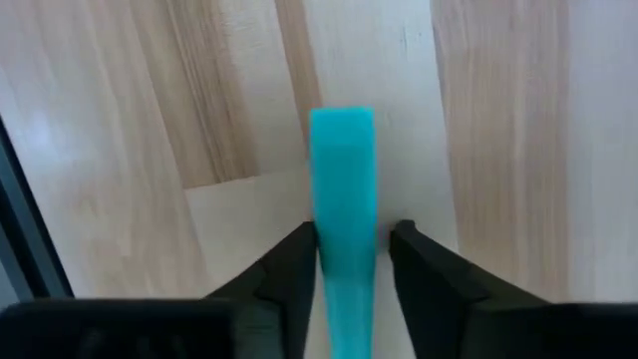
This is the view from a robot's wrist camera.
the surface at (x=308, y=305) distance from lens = 3.5in
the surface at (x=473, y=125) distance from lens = 3.6in
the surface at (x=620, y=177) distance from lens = 3.8in
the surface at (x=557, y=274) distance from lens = 4.1in
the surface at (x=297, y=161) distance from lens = 3.8in
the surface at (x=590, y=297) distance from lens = 4.2in
